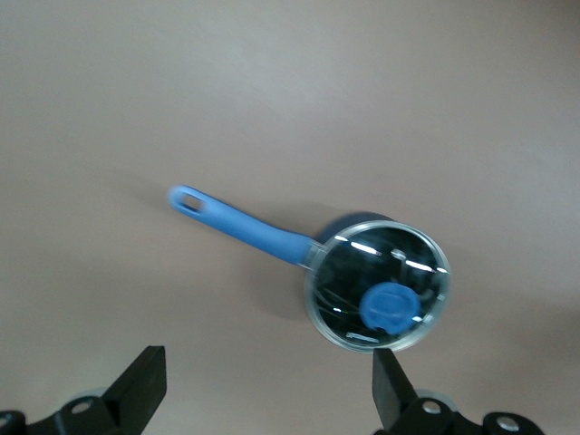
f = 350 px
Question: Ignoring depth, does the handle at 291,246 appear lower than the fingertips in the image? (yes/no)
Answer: no

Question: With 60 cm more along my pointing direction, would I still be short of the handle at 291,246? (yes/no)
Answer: no

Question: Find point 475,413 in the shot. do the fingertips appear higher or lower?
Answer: higher

